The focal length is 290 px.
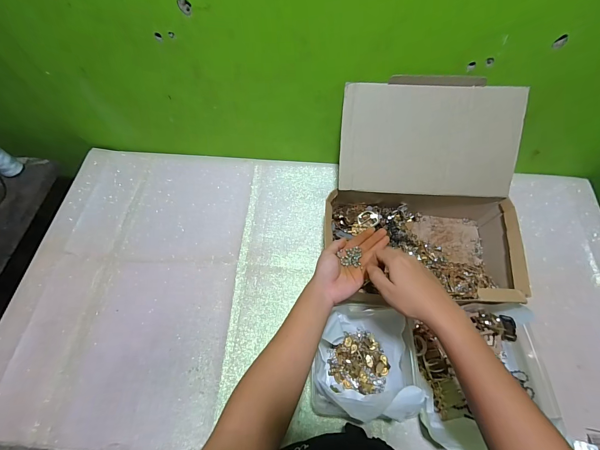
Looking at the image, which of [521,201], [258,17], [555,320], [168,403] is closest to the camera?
[258,17]

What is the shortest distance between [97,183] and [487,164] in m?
0.840

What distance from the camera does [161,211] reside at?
0.675 metres

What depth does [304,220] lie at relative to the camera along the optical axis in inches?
25.86

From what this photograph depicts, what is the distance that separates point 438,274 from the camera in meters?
0.563

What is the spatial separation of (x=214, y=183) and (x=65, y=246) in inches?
13.34

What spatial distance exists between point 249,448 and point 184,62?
0.583 m

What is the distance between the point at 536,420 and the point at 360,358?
259mm

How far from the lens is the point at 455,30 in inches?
17.63

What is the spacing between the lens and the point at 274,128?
0.638m

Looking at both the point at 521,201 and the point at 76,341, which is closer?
the point at 76,341

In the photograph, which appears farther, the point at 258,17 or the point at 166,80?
the point at 166,80

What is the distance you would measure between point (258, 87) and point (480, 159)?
432 millimetres

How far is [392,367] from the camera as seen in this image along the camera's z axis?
500 mm

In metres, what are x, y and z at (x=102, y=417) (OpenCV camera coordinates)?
(-0.329, 0.321, 0.487)

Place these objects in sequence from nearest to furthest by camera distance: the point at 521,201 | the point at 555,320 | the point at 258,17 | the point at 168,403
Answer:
the point at 258,17
the point at 168,403
the point at 555,320
the point at 521,201

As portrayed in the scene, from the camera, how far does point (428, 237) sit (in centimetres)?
62.8

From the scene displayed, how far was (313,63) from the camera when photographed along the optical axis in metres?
0.503

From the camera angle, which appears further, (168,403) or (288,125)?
(288,125)

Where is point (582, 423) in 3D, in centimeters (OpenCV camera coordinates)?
(47.7, 33.5, 49.5)

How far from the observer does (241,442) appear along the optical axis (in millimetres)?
277

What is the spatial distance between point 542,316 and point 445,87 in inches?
18.64

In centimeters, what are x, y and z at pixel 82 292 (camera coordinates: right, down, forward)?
(-43.5, 13.6, 58.6)
